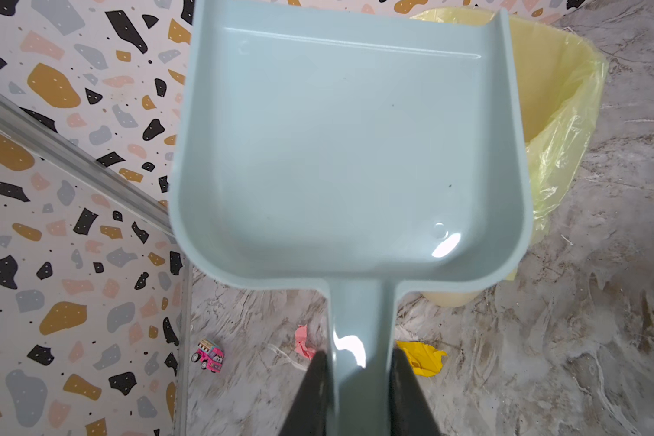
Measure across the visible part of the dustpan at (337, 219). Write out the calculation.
True size ≈ 11.6 cm
Endpoints: (171, 199), (527, 242)
Size in the image = √((527 − 171)² + (242 − 199)²) = 359 px
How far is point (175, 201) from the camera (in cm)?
8.9
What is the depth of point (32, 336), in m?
0.39
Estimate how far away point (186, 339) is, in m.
0.55
